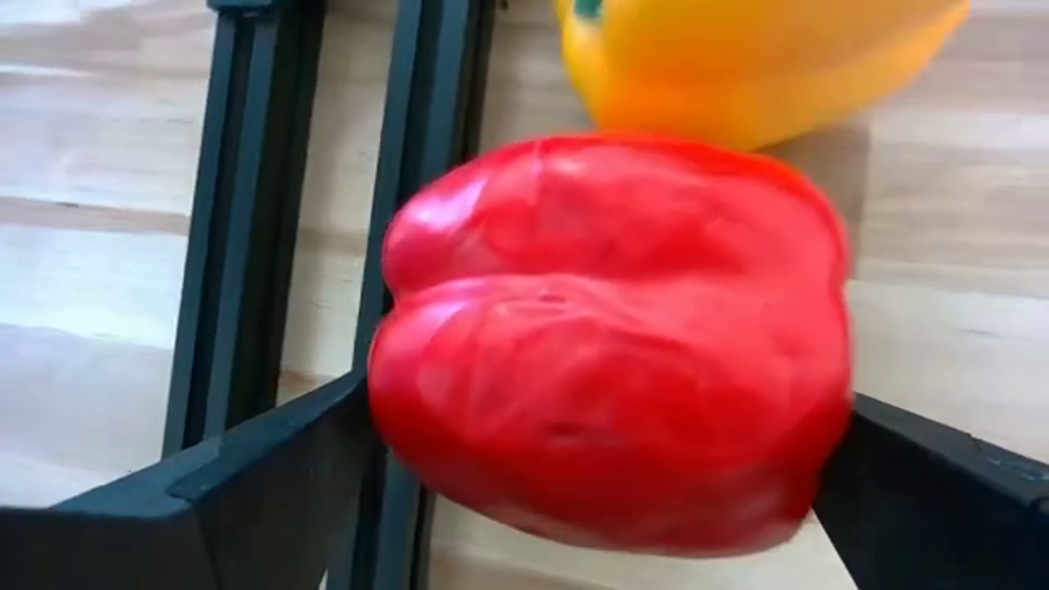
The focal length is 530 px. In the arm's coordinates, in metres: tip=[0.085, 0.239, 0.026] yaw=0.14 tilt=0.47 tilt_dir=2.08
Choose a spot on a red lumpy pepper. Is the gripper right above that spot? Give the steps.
Red lumpy pepper: pixel (607, 330)
Spot straight below the gripper: (578, 392)
Offset right in the image ≈ 0.008 m
Offset up in the image ≈ 0.011 m
Image right, in the arm's axes = (cos(yaw), sin(yaw)) = (cos(0.14), sin(0.14)) = (0.990, 0.140)
Image up, in the arm's axes = (-sin(yaw), cos(yaw)) = (-0.140, 0.990)
Move = offset right * image right + offset up * image up = 0.008 * (0.990, 0.140) + 0.011 * (-0.140, 0.990) = (0.006, 0.012) m
Target = tip + move = (0.085, 0.239) + (0.006, 0.012) = (0.091, 0.251) m
Distance to move = sqrt(0.006^2 + 0.012^2) = 0.013 m
Lined up (within 0.02 m)? 0.013 < 0.02, so yes
